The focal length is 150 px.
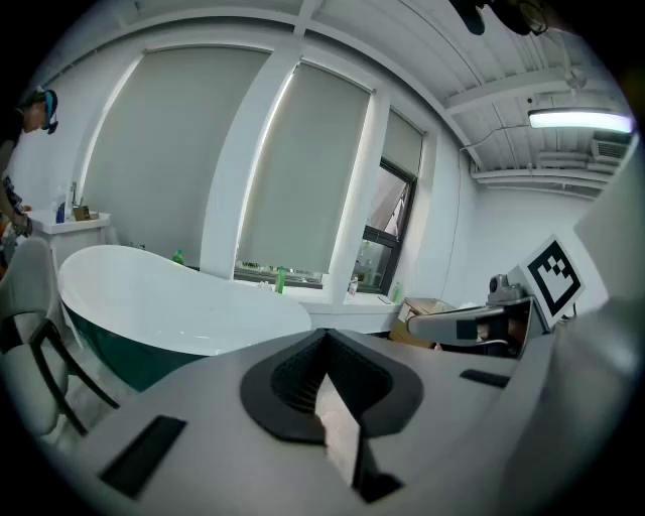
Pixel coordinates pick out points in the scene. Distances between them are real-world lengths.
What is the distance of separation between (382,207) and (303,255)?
109.1cm

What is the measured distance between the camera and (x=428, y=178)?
53.91 inches

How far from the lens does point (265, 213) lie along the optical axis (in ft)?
3.380

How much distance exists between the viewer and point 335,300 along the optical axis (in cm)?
117.7

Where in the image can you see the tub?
[172,301]

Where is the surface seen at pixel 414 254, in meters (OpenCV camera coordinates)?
(0.955, -0.025, 1.445)

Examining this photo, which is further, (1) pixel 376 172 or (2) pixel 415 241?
(2) pixel 415 241

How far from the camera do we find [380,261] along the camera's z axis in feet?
5.883

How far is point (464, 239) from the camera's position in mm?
1734

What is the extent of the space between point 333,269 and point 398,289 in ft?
2.646

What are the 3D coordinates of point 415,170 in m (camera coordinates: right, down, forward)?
(1.062, -0.988, 1.449)

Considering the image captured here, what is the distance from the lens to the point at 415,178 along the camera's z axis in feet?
4.920

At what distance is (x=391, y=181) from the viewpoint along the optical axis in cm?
156.5

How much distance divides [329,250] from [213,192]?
931mm

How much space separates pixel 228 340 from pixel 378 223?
177.0cm

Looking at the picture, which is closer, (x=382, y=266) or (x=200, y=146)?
(x=200, y=146)

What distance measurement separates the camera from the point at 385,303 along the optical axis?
1.458 m
